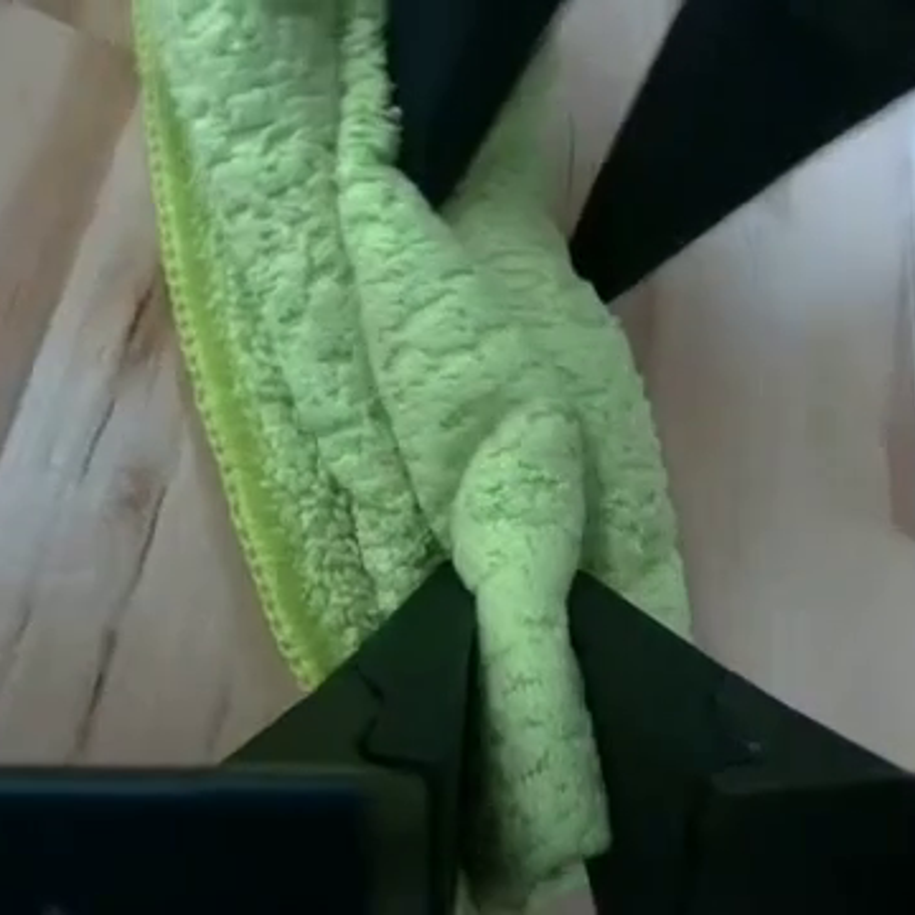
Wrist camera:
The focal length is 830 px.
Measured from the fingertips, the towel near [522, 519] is 2.3 centimetres away.
